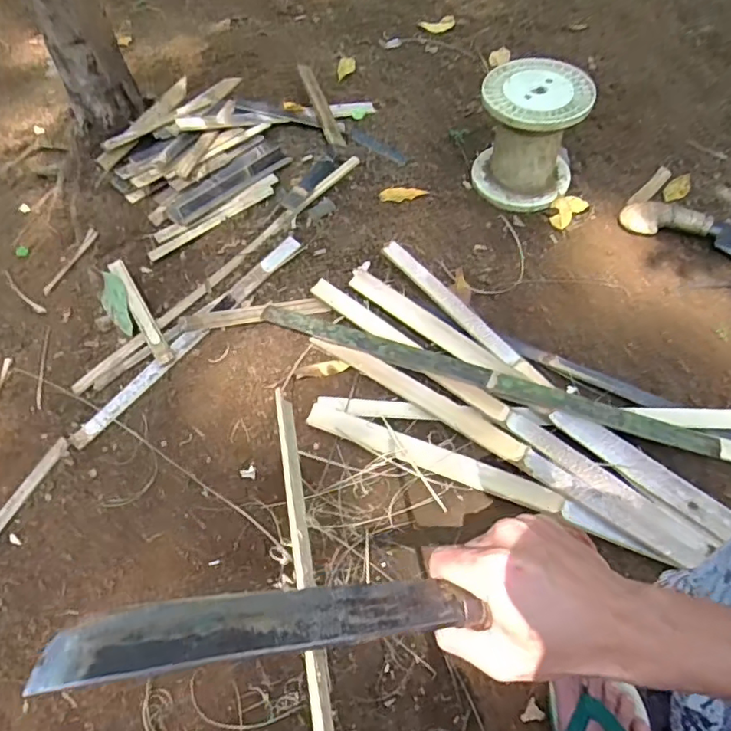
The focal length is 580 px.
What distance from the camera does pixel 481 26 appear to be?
1652mm

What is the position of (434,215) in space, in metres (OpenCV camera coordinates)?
(0.137, -0.299, 1.151)

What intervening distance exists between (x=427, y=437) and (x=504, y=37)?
4.295 ft

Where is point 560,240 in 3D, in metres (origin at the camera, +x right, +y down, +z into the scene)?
(0.376, -0.240, 1.109)

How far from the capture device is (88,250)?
3.472 feet

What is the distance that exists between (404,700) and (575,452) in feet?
1.311

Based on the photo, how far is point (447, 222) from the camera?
45.06 inches

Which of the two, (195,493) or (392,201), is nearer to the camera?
(195,493)

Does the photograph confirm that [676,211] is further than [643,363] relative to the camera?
Yes

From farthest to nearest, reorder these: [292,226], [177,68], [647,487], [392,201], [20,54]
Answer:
1. [20,54]
2. [177,68]
3. [392,201]
4. [292,226]
5. [647,487]

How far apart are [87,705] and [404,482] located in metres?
0.484

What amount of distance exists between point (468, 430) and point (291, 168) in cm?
64.0

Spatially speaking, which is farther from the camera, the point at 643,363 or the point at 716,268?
the point at 716,268

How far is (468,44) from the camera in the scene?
1.597m

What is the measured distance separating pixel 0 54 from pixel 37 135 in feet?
2.034

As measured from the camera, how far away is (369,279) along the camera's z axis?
986mm

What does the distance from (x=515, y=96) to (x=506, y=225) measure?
231 mm

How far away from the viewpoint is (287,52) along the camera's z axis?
1.508 meters

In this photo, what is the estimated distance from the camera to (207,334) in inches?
37.53

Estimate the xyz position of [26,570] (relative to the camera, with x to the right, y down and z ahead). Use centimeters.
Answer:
(-47.3, 28.6, 80.3)

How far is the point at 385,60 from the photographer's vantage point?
1.518 m

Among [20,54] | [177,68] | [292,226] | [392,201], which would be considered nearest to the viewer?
[292,226]

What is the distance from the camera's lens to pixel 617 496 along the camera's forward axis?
796mm
